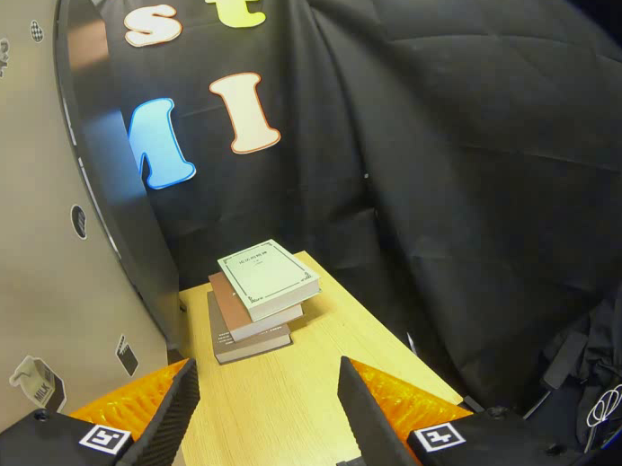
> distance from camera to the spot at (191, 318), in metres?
About 0.540 m.
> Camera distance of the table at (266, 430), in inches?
The table at (266, 430) sits about 12.0 in away.
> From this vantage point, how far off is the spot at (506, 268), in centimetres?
About 55.0 cm from the camera.
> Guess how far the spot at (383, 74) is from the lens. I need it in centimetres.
Around 59.6 cm.
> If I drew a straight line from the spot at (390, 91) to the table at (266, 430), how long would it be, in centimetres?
Somewhere around 80.0 cm.
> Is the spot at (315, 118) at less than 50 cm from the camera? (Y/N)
N
